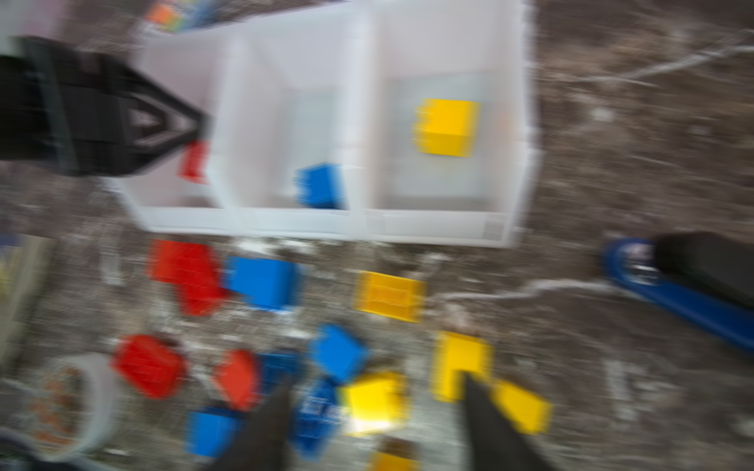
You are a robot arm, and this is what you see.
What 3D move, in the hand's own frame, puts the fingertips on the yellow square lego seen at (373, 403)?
right by 0.0 centimetres, down by 10.7 centimetres and forward by 6.3 centimetres

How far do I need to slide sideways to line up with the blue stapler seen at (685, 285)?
right by 19.1 centimetres

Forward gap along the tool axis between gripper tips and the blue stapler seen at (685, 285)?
6.7 centimetres

